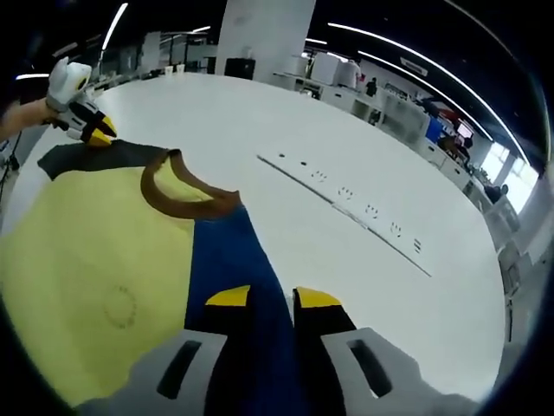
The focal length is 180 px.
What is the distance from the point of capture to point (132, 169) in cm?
18.2

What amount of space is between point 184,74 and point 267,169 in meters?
1.356

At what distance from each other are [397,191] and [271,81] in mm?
2675

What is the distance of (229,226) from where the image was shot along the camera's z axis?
155mm

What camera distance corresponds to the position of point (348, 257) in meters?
0.157

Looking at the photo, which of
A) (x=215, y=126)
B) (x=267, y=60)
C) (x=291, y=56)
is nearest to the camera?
(x=215, y=126)

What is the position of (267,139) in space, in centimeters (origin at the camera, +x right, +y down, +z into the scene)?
(-1.1, -11.4, 29.2)

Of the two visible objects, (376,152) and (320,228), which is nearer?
(320,228)

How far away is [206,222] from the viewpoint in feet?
0.502

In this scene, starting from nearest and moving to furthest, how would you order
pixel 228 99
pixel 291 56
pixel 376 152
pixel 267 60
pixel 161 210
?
pixel 161 210 < pixel 376 152 < pixel 228 99 < pixel 291 56 < pixel 267 60

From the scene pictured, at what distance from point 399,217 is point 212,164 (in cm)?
26.5

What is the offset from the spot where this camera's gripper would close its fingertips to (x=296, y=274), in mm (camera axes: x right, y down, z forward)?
(6, -3, 11)

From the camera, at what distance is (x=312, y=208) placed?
194 millimetres

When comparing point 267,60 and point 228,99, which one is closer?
point 228,99

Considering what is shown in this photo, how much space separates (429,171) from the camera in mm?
428

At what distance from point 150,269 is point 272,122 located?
34.5 cm

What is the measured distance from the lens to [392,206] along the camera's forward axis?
23.1 cm

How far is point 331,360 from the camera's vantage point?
0.045 metres

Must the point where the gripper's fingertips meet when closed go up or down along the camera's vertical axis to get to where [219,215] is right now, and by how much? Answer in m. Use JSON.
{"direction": "up", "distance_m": 0.049}

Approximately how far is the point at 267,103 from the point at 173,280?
0.505m

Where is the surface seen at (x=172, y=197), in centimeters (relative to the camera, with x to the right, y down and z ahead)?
(-10.2, -1.1, 16.4)

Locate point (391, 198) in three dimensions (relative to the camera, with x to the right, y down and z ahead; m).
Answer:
(0.184, -0.015, 0.246)

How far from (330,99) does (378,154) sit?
1771 millimetres

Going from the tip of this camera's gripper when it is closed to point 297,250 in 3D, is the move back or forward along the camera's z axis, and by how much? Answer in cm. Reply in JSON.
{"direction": "forward", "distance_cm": 2.7}

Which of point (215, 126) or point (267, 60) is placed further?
point (267, 60)

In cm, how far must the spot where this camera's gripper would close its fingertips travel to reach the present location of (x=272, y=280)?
1.3

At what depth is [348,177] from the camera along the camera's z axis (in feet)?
0.844
